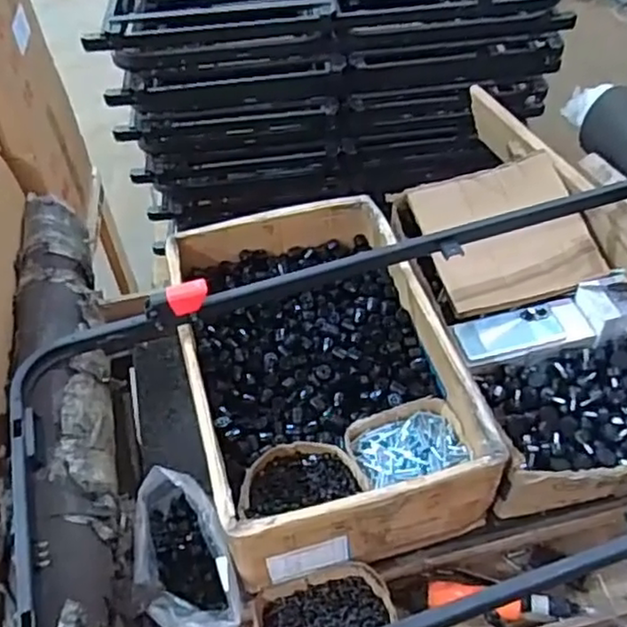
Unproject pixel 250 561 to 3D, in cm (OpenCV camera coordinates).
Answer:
(-7.6, 29.7, 80.9)

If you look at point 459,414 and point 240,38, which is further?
point 240,38

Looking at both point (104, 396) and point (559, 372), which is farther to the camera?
point (559, 372)

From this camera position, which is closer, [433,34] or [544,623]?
[544,623]

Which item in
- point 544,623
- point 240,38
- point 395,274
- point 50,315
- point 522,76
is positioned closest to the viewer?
point 544,623

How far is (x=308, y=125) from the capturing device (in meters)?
1.789

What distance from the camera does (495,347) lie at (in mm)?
1059

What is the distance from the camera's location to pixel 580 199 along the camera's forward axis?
1115 mm

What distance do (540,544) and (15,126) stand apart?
40.85 inches

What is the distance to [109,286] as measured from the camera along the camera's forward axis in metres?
1.624

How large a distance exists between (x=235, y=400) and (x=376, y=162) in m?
1.065

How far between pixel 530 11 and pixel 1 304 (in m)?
1.361

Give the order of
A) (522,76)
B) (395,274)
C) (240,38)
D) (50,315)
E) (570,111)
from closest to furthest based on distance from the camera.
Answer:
1. (50,315)
2. (395,274)
3. (570,111)
4. (240,38)
5. (522,76)

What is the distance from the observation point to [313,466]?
36.61 inches

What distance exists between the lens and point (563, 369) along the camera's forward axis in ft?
3.382

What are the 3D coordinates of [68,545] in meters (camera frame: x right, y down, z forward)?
(-0.275, 0.261, 0.759)

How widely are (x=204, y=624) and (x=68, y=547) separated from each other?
0.631 feet

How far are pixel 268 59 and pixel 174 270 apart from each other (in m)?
0.767

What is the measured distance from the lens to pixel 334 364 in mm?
1041

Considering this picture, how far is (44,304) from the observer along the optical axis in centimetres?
99.9

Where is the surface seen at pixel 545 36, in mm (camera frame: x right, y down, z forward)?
(563, -671, 1641)

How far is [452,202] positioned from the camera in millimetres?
1168

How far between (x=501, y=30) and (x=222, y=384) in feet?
3.807
